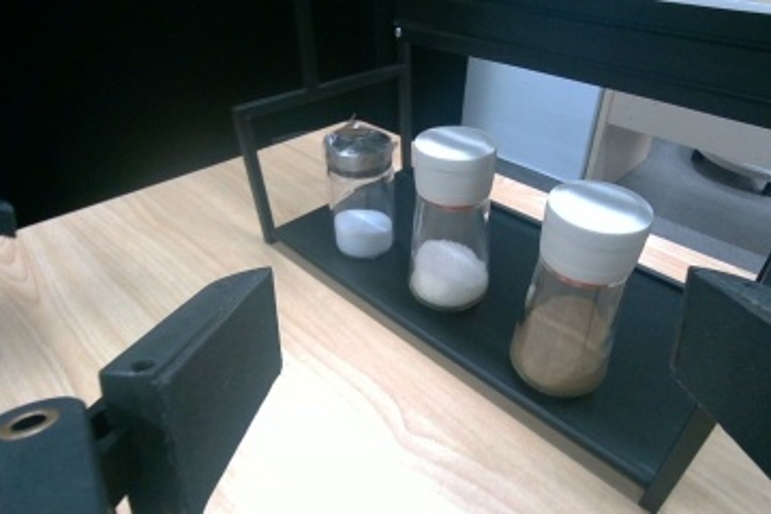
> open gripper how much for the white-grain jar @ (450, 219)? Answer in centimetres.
~5.7 cm.
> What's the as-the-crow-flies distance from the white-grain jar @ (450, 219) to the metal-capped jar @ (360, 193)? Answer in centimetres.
~11.1 cm.
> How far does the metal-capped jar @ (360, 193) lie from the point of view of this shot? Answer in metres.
~0.413 m.
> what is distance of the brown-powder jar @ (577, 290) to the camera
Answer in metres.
~0.273 m.
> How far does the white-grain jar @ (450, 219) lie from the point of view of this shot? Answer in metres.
~0.339 m.
